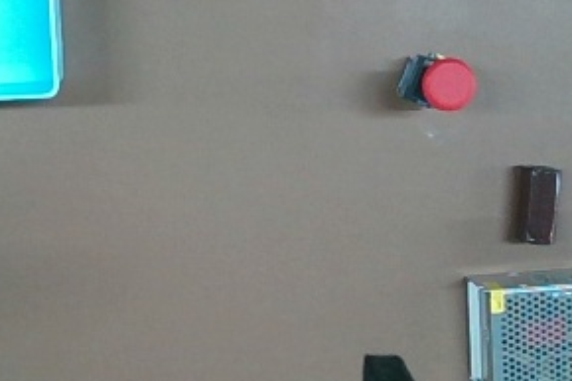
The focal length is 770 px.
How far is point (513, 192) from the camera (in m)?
0.63
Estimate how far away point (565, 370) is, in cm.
60.6
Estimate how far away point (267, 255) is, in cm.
63.0
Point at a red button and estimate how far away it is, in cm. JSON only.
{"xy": [448, 83], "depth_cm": 54.8}
